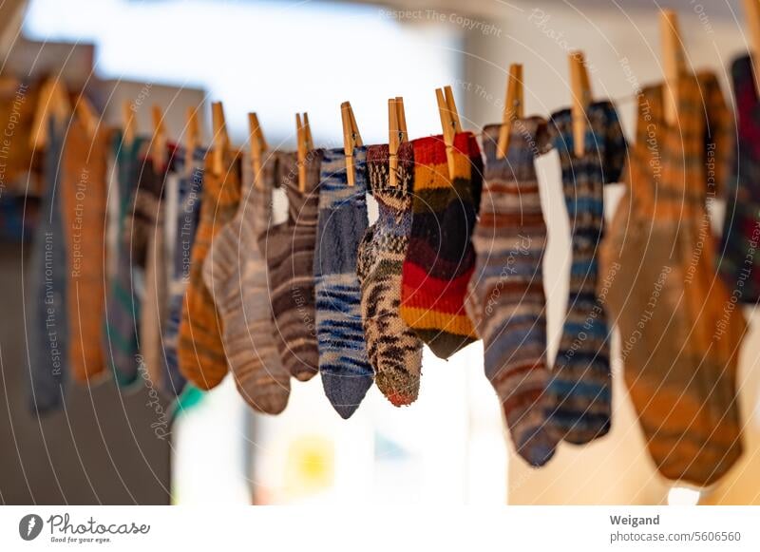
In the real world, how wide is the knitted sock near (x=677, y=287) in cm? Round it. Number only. 8
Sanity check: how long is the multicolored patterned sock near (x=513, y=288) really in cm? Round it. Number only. 25
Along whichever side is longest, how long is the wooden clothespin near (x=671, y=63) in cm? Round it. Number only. 8
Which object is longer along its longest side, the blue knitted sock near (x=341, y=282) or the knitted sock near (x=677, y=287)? knitted sock
